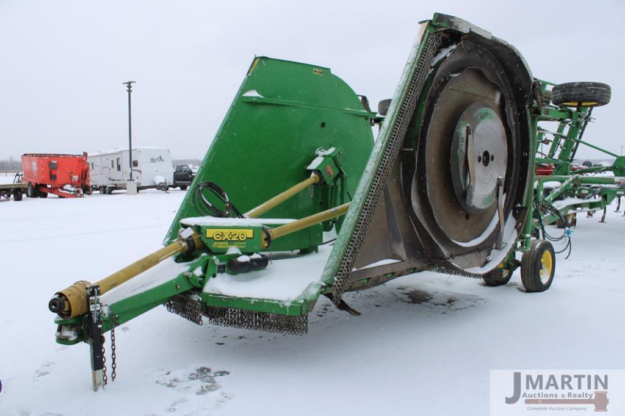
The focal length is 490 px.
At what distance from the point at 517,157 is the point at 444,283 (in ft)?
5.19

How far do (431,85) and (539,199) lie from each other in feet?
11.6

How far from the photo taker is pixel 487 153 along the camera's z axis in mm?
4273

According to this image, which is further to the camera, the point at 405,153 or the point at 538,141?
the point at 538,141

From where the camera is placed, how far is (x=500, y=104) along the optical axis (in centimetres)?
465

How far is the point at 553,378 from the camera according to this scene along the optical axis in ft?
9.84

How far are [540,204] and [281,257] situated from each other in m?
4.04

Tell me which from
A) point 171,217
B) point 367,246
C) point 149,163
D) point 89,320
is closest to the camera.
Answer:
point 89,320

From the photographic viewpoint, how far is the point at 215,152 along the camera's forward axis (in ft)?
14.7

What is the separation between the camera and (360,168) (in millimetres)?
5414

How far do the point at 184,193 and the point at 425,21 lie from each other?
22.5m

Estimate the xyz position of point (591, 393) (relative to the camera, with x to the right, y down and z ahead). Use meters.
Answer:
(1.63, 1.08, 2.84)

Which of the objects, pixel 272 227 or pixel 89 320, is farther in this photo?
pixel 272 227

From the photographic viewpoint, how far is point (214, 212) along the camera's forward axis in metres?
4.23

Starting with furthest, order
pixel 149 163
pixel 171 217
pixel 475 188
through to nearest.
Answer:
pixel 149 163 → pixel 171 217 → pixel 475 188

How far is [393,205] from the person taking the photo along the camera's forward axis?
372 centimetres

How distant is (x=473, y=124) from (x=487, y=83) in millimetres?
596

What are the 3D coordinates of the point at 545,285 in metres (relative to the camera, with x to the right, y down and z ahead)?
(2.42, 0.81, 5.07)

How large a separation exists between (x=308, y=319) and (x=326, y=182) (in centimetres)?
141

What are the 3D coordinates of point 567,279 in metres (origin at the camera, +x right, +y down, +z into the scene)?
(2.93, 0.82, 5.61)

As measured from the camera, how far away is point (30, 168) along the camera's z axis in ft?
70.5

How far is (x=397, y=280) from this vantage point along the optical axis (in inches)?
219

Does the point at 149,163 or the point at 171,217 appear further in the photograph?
the point at 149,163
